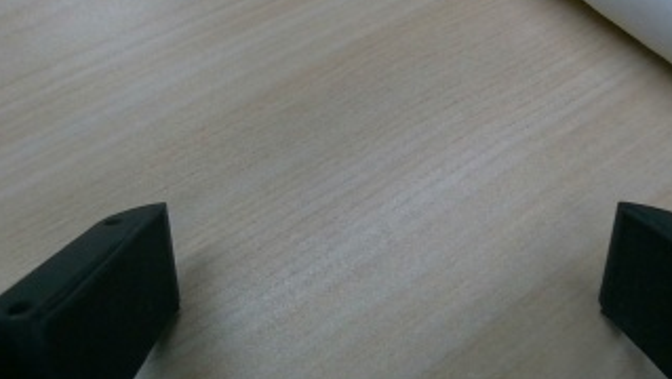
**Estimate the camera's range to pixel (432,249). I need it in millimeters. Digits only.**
103

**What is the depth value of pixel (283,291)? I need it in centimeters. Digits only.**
10.0

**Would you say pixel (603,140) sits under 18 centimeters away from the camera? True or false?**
true

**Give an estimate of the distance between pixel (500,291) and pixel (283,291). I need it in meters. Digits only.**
0.047

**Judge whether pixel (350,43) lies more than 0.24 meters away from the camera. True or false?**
false

